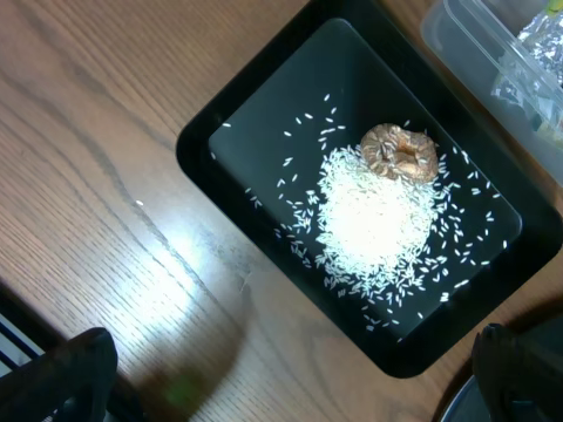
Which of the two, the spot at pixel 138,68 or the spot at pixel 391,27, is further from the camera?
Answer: The spot at pixel 138,68.
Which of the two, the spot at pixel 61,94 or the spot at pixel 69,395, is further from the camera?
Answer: The spot at pixel 61,94.
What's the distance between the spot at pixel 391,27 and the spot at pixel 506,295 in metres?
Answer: 0.232 meters.
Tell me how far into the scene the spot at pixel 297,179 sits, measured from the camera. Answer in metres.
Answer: 0.324 meters.
